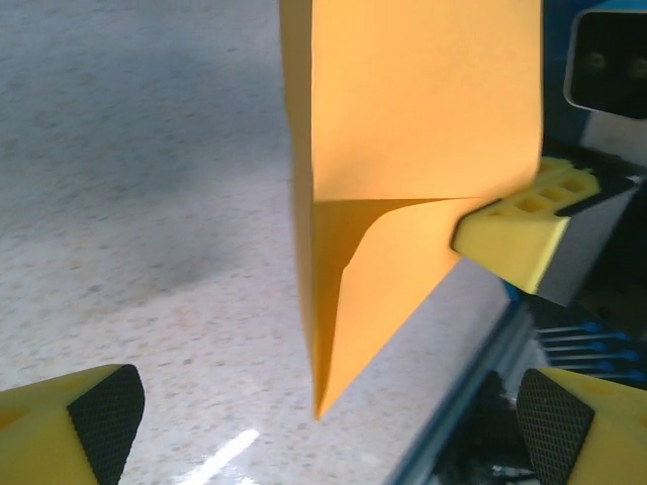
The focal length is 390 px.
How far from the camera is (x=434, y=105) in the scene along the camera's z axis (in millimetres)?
139

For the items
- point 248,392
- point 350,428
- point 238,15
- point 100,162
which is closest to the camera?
point 100,162

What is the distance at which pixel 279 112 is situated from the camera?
37.9 cm

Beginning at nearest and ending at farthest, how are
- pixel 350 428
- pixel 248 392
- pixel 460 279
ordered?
pixel 248 392, pixel 350 428, pixel 460 279

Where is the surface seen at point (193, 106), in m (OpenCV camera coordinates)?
(-0.103, -0.107, 0.311)

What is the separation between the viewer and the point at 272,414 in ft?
0.963

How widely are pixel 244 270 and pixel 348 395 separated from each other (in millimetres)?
150

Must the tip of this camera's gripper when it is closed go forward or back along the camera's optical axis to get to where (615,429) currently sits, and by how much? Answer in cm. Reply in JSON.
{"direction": "back", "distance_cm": 3.0}

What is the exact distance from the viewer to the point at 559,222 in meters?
0.144

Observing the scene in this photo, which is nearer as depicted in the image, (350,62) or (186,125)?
(350,62)

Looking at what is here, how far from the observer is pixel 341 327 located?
0.146m

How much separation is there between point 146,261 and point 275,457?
0.169 metres

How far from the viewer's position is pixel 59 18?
254 millimetres

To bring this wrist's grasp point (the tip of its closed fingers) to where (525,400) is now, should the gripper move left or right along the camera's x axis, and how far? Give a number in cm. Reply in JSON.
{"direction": "right", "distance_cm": 4.5}

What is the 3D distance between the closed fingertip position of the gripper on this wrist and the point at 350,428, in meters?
0.284

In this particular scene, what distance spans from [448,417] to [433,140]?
1.337 feet

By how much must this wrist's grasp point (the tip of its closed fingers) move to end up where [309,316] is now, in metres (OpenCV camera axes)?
(-0.006, -0.006, 0.058)

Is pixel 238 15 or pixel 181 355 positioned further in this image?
pixel 238 15

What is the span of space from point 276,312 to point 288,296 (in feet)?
0.064

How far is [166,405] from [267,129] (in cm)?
24.1

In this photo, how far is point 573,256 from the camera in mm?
157

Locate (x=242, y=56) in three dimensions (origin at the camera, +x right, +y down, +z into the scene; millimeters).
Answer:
(-75, -172, 361)

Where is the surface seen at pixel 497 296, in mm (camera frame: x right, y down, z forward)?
(283, 89, 636)

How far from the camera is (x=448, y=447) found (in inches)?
17.10

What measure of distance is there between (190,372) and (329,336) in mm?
151

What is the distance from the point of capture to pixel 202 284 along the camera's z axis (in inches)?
11.01

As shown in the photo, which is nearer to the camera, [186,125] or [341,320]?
[341,320]
